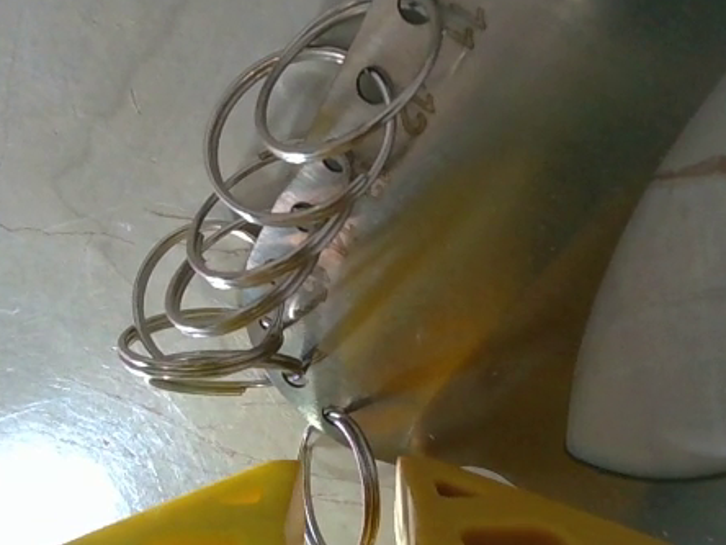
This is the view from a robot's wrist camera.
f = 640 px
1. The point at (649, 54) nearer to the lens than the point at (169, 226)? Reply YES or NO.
YES
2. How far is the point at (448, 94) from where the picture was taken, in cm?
Looking through the camera, the point at (448, 94) is about 7.2 cm away.
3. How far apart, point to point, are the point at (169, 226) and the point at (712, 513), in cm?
The estimated distance from the point at (712, 513) to the point at (169, 226) is 8.4 cm.
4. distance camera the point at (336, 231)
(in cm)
The distance from the camera to the point at (336, 231) comes out to 8.5 cm.
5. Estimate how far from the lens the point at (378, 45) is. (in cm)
From the viewpoint of this photo, the point at (378, 45) is 7.3 cm away.
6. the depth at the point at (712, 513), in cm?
The point at (712, 513) sits 8.2 cm from the camera.
